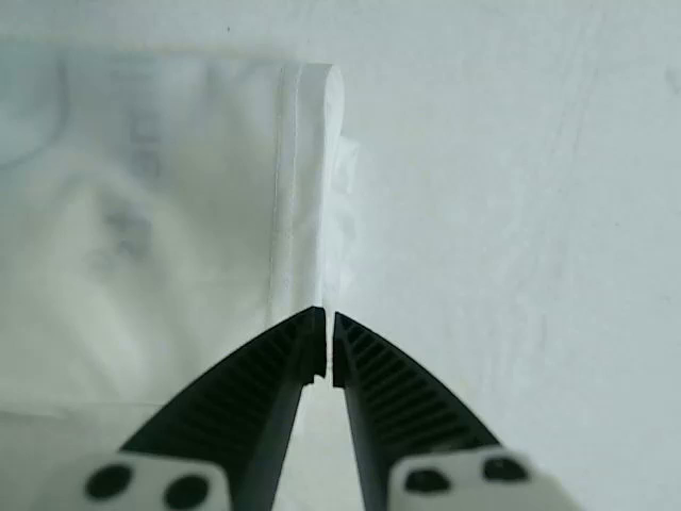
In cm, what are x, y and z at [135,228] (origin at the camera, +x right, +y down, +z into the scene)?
(-8.7, -1.1, 19.4)

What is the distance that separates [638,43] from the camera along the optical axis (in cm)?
20.9

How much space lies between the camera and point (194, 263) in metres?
0.20

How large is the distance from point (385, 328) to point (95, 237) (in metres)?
0.12

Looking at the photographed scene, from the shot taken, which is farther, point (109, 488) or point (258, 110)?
point (258, 110)

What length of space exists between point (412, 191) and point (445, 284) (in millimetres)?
42

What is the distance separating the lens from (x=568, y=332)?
8.24 inches

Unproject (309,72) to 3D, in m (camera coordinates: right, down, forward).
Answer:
(-0.017, -0.076, 0.199)

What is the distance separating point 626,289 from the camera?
211 mm

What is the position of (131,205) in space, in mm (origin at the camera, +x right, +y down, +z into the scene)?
(-88, -20, 194)

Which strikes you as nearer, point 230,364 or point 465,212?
point 230,364

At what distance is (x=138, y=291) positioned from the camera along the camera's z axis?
0.638 feet

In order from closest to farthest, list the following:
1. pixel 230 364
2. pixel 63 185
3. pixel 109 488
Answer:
pixel 109 488 → pixel 230 364 → pixel 63 185

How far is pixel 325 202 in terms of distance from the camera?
0.643ft

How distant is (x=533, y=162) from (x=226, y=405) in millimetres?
168

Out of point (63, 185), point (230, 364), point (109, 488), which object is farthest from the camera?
point (63, 185)

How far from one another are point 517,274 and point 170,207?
0.486ft

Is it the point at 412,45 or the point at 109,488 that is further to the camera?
the point at 412,45

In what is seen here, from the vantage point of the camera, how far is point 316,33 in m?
0.20

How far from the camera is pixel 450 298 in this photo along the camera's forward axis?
205 mm

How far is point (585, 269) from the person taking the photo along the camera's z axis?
209 millimetres

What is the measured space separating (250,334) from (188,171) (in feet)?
0.23

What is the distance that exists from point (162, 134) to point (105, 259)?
5.5 centimetres
